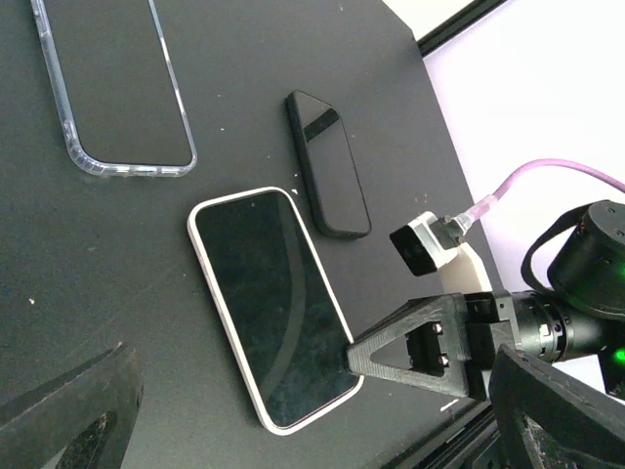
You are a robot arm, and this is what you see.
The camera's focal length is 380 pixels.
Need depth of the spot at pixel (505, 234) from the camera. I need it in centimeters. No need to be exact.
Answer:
About 74 cm.
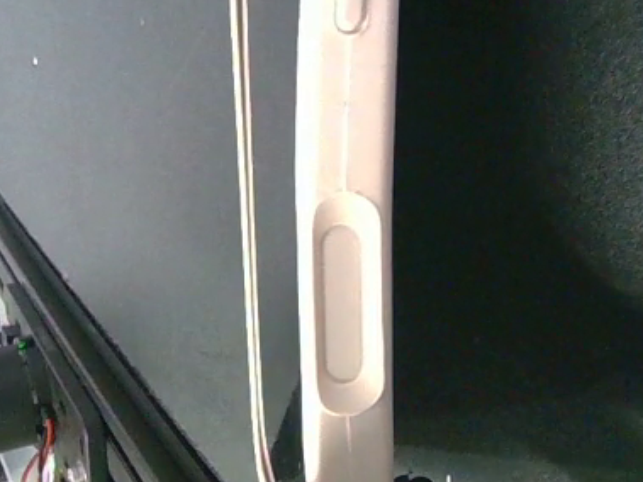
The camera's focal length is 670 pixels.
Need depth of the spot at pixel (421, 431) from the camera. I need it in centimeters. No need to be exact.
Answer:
About 13 cm.
